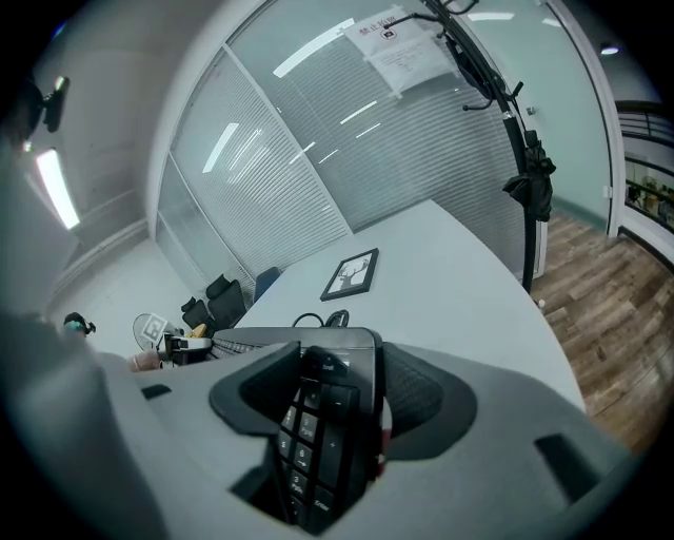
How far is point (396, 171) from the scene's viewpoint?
2.158ft

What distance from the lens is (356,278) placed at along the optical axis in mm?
426

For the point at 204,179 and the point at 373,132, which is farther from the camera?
the point at 204,179

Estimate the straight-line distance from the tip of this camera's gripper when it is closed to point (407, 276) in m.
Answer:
0.27

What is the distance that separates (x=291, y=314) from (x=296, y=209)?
67.2 centimetres

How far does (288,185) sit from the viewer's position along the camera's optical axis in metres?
0.85

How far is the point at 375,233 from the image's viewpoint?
2.241ft

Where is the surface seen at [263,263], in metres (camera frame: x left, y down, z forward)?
(0.622, -0.005, 1.260)

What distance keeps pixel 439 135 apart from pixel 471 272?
678 mm

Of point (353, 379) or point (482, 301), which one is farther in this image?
point (482, 301)

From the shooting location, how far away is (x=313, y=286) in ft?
1.87

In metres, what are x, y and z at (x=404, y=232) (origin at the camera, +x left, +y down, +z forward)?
(-0.236, -0.109, 0.521)

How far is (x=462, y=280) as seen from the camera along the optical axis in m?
0.23

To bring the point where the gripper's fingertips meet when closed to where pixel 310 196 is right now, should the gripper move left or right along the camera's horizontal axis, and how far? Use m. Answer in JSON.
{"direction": "left", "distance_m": 0.148}

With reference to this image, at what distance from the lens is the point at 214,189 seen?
3.292 feet

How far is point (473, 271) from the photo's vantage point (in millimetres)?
226

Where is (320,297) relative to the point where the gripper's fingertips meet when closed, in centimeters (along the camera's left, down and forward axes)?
(4.0, 4.4, 33.2)

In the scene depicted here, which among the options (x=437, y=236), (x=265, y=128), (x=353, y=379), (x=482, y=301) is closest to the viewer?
(x=353, y=379)

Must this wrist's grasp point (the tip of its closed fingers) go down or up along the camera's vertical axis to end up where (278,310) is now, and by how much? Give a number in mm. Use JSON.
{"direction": "down", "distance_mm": 122}

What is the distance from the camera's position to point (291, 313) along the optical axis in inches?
18.87

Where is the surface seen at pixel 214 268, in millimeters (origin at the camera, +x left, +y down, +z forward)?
(1500, 58, 1636)

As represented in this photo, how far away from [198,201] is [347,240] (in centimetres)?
143.8

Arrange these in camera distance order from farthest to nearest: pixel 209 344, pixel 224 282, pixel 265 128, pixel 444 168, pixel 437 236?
pixel 224 282
pixel 265 128
pixel 444 168
pixel 437 236
pixel 209 344

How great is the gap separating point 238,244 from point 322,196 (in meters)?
0.90

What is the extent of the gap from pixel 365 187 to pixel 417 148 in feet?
1.01

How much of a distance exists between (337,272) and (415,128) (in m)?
0.71

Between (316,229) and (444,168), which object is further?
(316,229)
